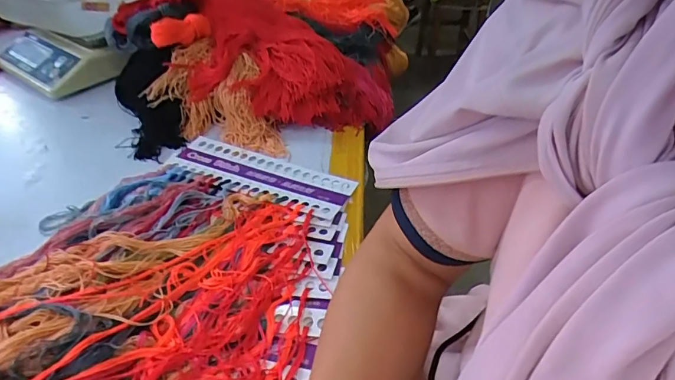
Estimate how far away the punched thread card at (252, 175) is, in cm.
57.2
